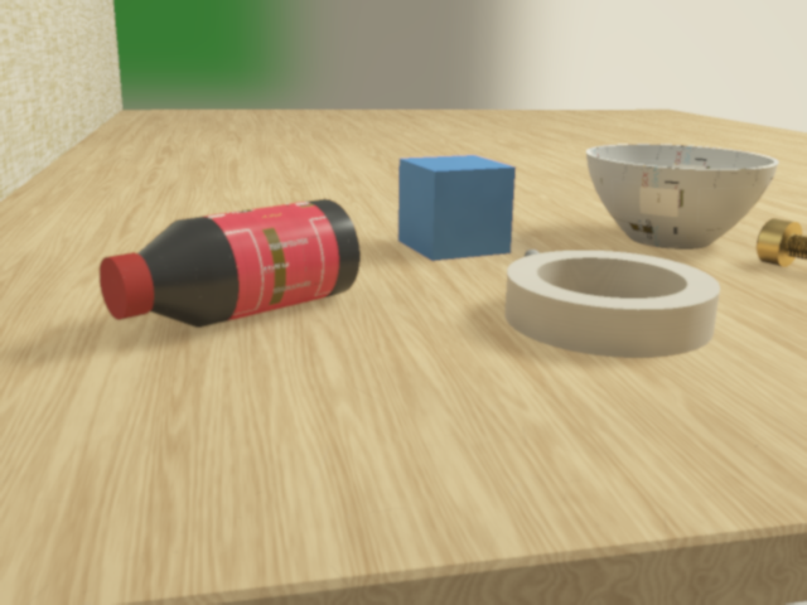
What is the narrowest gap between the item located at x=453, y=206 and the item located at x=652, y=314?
8.4 centimetres.
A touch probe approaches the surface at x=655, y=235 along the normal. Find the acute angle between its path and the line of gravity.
48 degrees.
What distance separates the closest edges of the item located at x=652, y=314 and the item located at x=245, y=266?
7.9 centimetres.
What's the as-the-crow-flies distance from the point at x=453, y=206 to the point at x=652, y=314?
18.9 centimetres.
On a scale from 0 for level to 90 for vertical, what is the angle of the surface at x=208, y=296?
80 degrees.
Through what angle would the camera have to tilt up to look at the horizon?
18 degrees.
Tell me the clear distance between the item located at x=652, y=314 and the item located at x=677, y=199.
9.2 centimetres.
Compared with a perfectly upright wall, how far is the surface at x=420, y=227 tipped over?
0 degrees.
